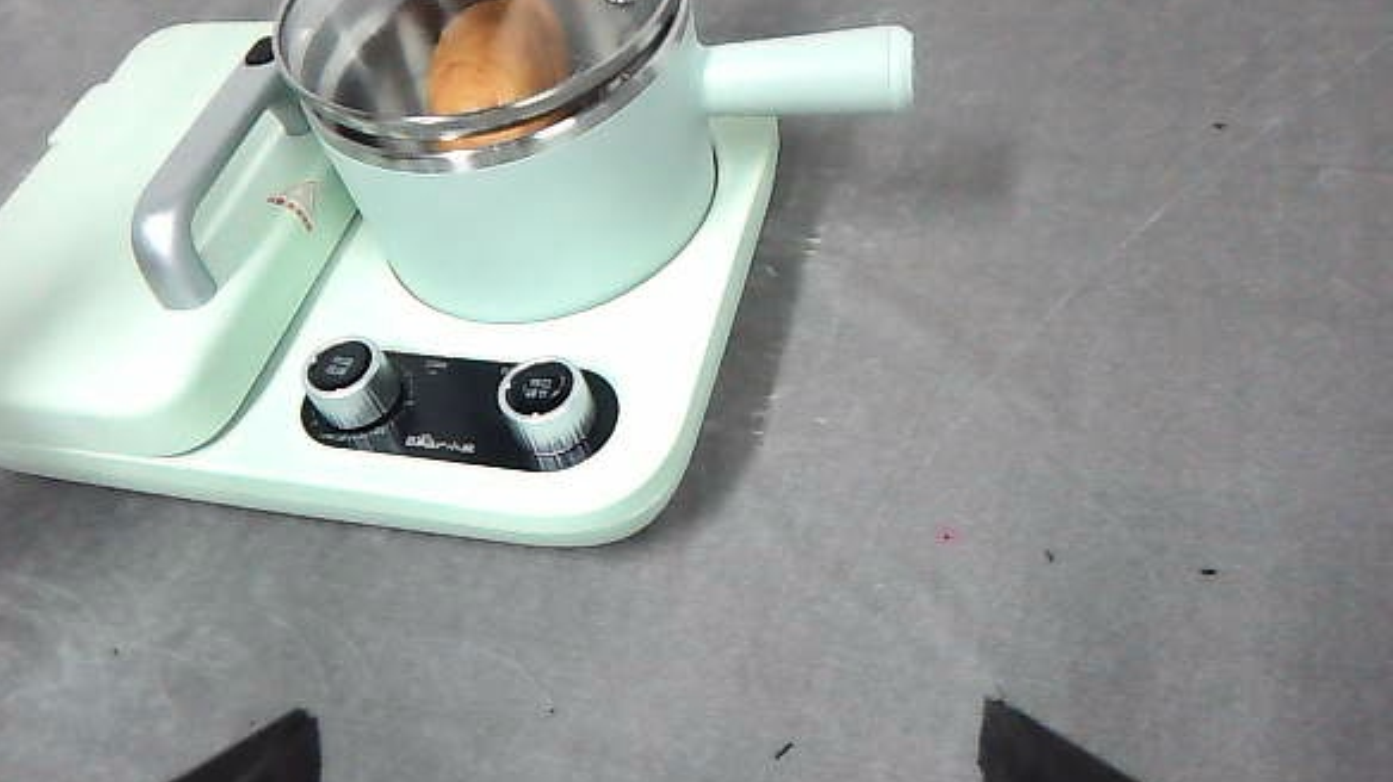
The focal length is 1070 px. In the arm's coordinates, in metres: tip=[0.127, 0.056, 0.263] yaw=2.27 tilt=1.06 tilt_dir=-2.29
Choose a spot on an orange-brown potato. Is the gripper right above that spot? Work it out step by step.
Orange-brown potato: pixel (499, 58)
Where the gripper would land: below the image
Gap right in the image ≈ -0.086 m
Gap up in the image ≈ 0.330 m
Image right, in the arm's axes = (cos(yaw), sin(yaw)) = (cos(2.27), sin(2.27)) = (-0.644, 0.765)
Image up, in the arm's axes = (-sin(yaw), cos(yaw)) = (-0.765, -0.644)
Move = gap right × image right + gap up × image up = -0.086 × (-0.644, 0.765) + 0.330 × (-0.765, -0.644) = (-0.197, -0.278) m
Target = tip + move = (0.127, 0.056) + (-0.197, -0.278) = (-0.070, -0.222) m
Length of the move = √((-0.197)² + (-0.278)²) = 0.341 m
Lined up (within 0.02 m)? 0.341 ≥ 0.02, so no
